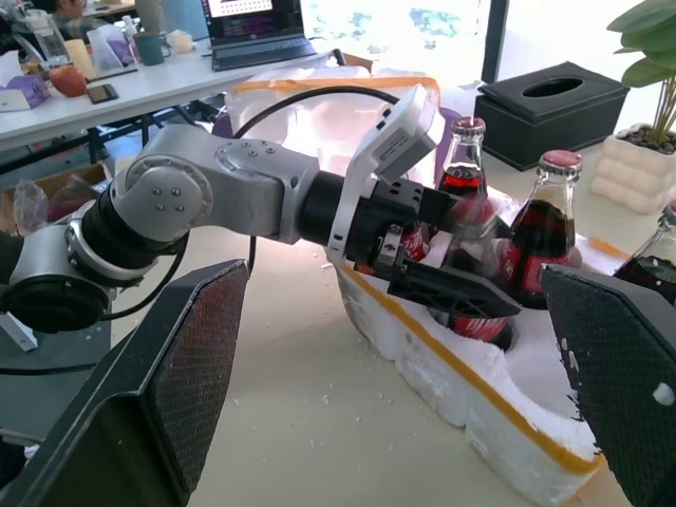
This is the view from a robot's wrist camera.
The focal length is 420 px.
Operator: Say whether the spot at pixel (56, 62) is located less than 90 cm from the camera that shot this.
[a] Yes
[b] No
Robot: [b] No
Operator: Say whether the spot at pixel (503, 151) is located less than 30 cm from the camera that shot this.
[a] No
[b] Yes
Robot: [a] No
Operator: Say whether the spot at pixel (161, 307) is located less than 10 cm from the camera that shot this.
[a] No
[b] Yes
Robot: [b] Yes
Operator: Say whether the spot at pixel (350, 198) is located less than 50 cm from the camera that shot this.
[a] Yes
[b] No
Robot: [a] Yes
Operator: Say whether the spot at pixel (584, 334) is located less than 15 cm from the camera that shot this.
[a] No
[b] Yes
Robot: [b] Yes
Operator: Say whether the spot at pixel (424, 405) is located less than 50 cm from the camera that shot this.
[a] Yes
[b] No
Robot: [a] Yes
